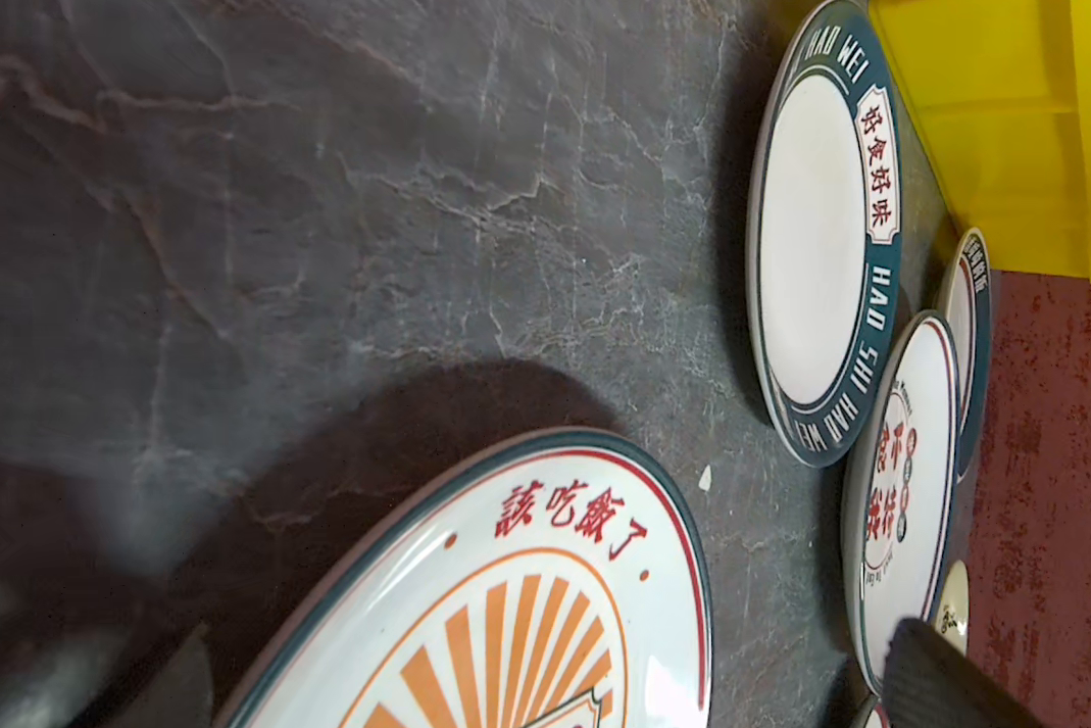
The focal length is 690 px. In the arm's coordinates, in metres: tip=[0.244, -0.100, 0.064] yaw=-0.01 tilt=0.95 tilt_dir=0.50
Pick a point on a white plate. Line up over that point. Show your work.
White plate: at (463, 722)
Where the gripper would land: (375, 568)
Gap right in the picture ≈ 0.030 m
Gap up in the picture ≈ -0.048 m
Picture right, in the arm's axes = (cos(yaw), sin(yaw)) = (cos(-0.01), sin(-0.01)) = (1.000, -0.010)
Picture up, in the arm's axes = (-sin(yaw), cos(yaw)) = (0.010, 1.000)
Move = gap right · picture right + gap up · picture up = 0.030 · (1.000, -0.010) + (-0.048) · (0.010, 1.000) = (0.030, -0.048) m
Goal = tip + move = (0.244, -0.100) + (0.030, -0.048) = (0.274, -0.148) m
Distance to move = √(0.030² + (-0.048)²) = 0.057 m
Lined up already (within 0.02 m)? 0.057 ≥ 0.02, so no
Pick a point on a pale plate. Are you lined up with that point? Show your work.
Pale plate: at (824, 211)
Where the gripper would land: (375, 568)
Gap right in the picture ≈ 0.249 m
Gap up in the picture ≈ 0.060 m
Picture right, in the arm's axes = (cos(yaw), sin(yaw)) = (cos(-0.01), sin(-0.01)) = (1.000, -0.010)
Picture up, in the arm's axes = (-sin(yaw), cos(yaw)) = (0.010, 1.000)
Move = gap right · picture right + gap up · picture up = 0.249 · (1.000, -0.010) + 0.060 · (0.010, 1.000) = (0.250, 0.058) m
Goal = tip + move = (0.244, -0.100) + (0.250, 0.058) = (0.494, -0.042) m
Distance to move = √(0.250² + 0.058²) = 0.257 m
Lined up (within 0.02 m)? 0.257 ≥ 0.02, so no
